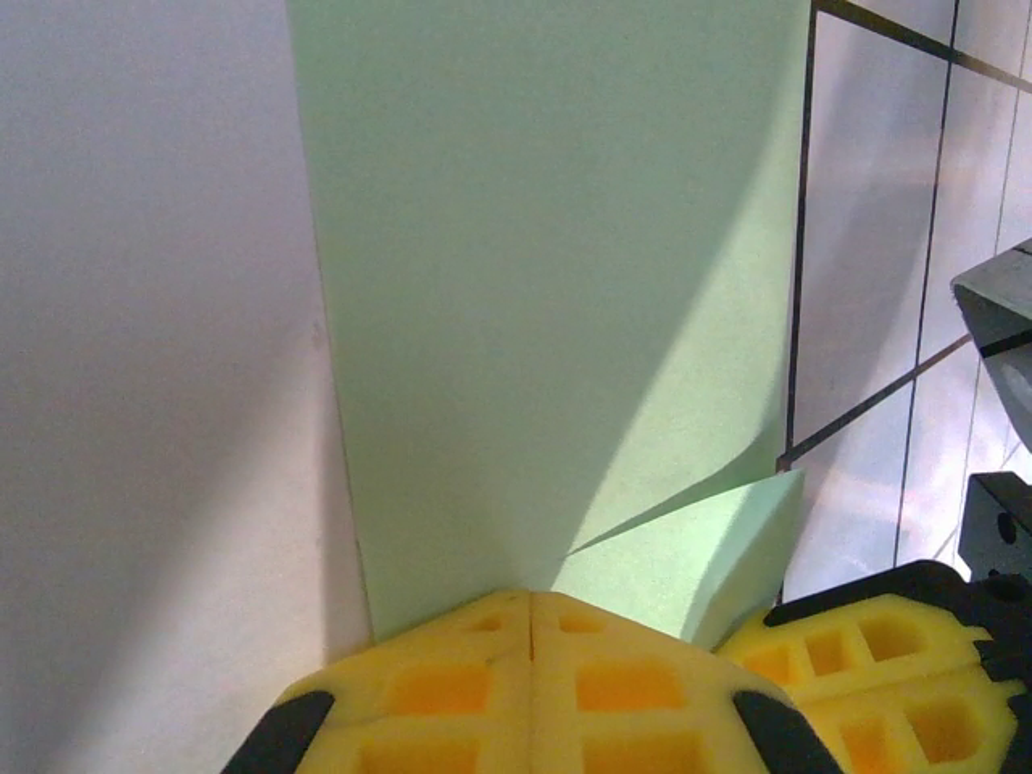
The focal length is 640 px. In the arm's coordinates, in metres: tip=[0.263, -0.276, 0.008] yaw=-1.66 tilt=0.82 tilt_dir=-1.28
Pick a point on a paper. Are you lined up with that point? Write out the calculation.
Paper: pixel (549, 274)
Spot straight below the gripper: (514, 618)
Error right in the picture ≈ 0.006 m
Error up in the picture ≈ 0.051 m
Picture right, in the arm's axes = (cos(yaw), sin(yaw)) = (cos(-1.66), sin(-1.66)) = (-0.089, -0.996)
Picture up, in the arm's axes = (-sin(yaw), cos(yaw)) = (0.996, -0.089)
Move = error right × picture right + error up × picture up = 0.006 × (-0.089, -0.996) + 0.051 × (0.996, -0.089) = (0.050, -0.011) m
Target = tip + move = (0.263, -0.276) + (0.050, -0.011) = (0.313, -0.287) m
Distance to move = √(0.050² + (-0.011)²) = 0.051 m
Lined up (within 0.02 m)? 0.051 ≥ 0.02, so no
